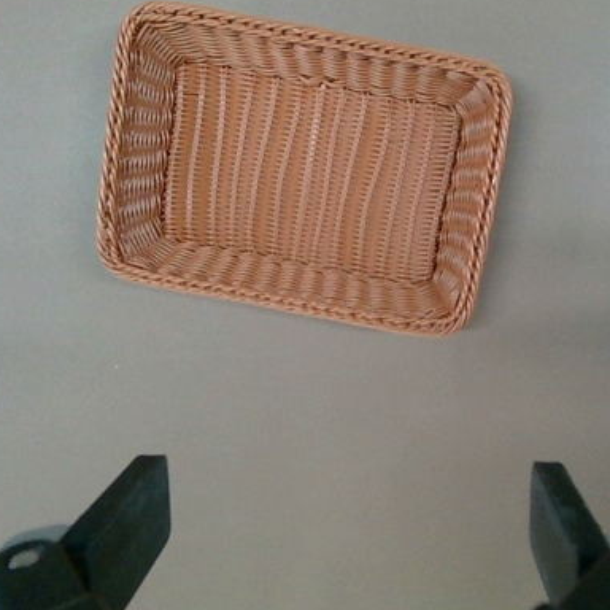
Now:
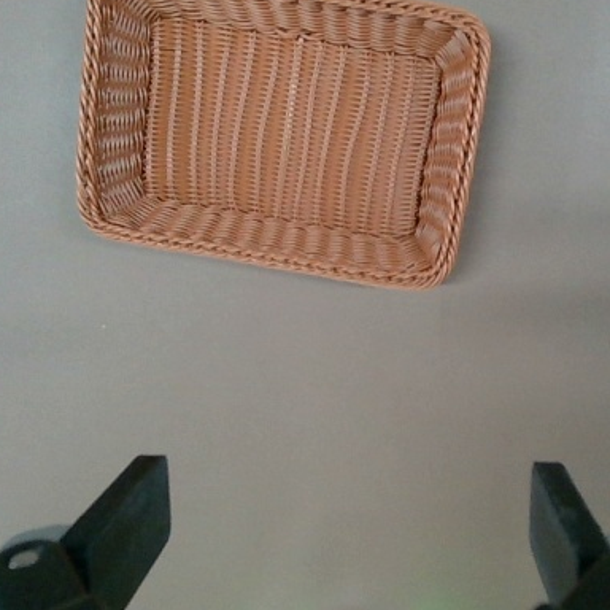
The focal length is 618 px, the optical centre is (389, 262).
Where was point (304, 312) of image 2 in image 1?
[319, 356]
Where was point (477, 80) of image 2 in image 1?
[498, 129]
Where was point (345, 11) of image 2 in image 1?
[368, 61]
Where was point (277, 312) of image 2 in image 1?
[292, 355]
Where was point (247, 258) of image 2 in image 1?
[265, 301]
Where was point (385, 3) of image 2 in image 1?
[408, 54]
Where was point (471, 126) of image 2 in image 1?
[491, 174]
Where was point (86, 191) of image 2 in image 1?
[106, 232]
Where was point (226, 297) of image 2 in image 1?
[241, 340]
